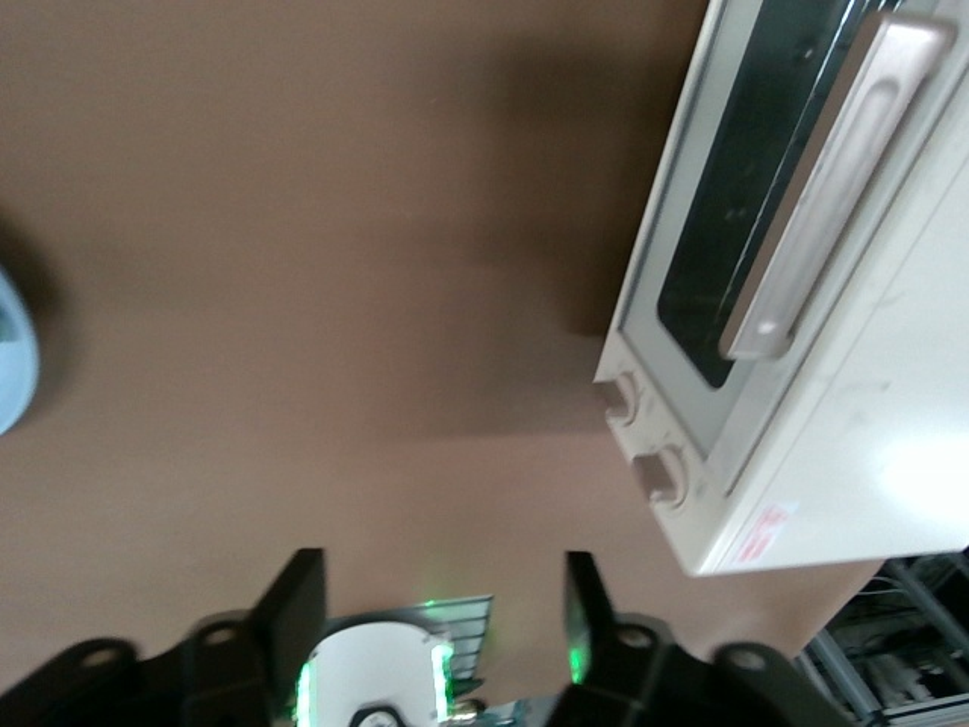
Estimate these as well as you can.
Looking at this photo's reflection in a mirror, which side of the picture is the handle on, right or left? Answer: Left
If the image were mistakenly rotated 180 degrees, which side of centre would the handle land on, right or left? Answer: Left
